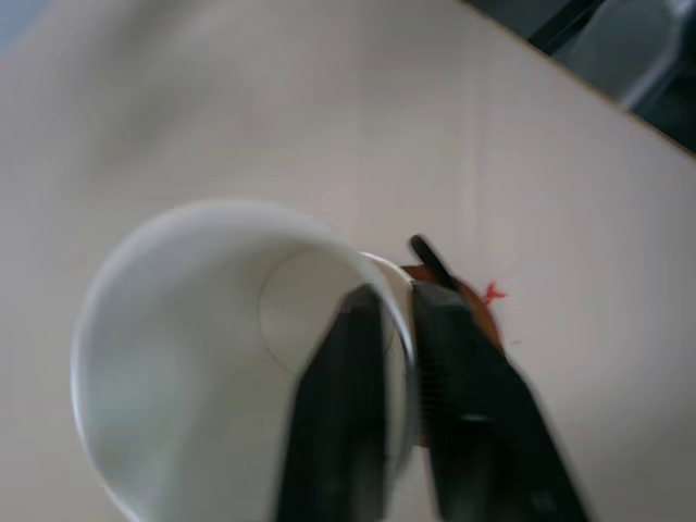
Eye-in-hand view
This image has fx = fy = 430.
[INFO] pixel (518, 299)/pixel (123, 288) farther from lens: pixel (518, 299)
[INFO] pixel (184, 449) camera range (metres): 0.097
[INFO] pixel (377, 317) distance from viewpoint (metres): 0.077
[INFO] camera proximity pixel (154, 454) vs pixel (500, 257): pixel (154, 454)
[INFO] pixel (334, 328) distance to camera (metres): 0.075
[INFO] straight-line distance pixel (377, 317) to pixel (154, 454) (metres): 0.058
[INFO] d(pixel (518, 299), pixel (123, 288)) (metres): 0.209
